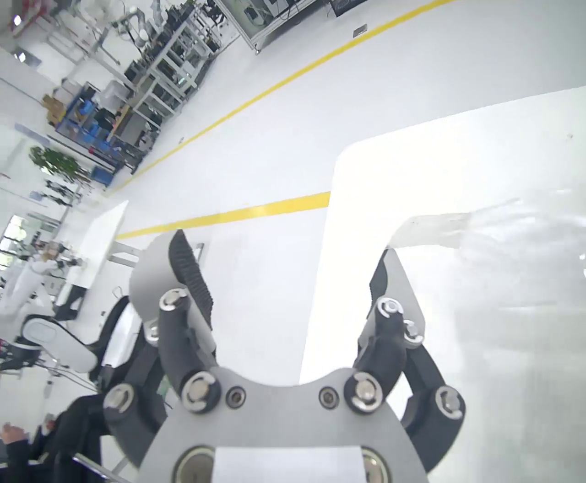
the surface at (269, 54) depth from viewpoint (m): 2.545
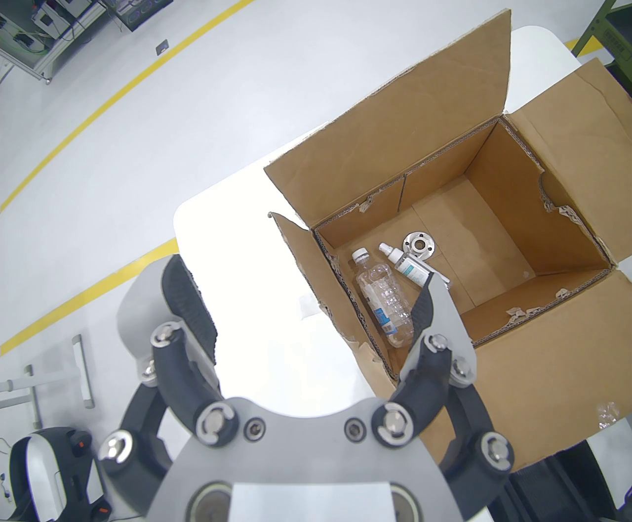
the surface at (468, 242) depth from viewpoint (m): 0.430
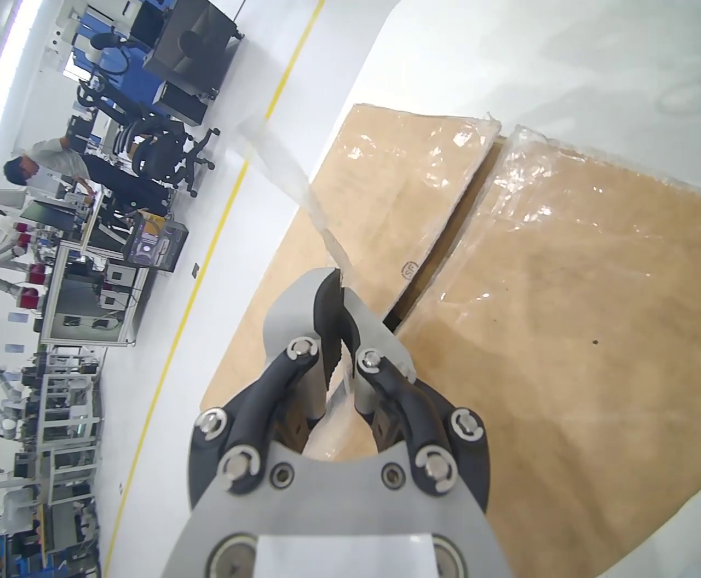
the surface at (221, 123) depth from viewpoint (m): 2.455
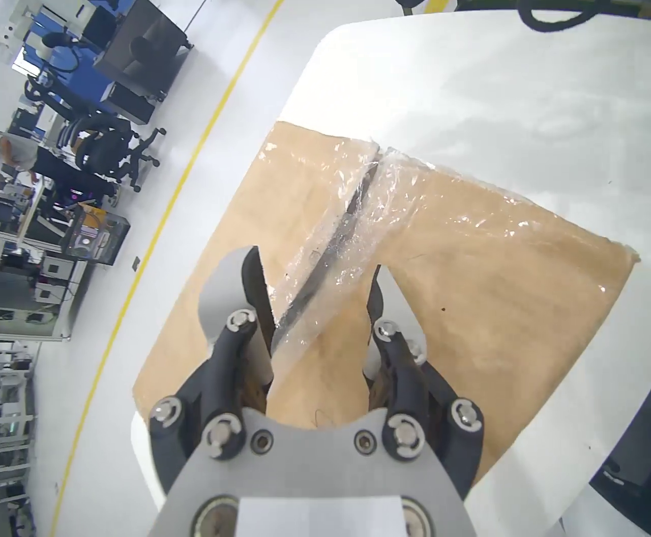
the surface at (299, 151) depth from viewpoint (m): 0.192
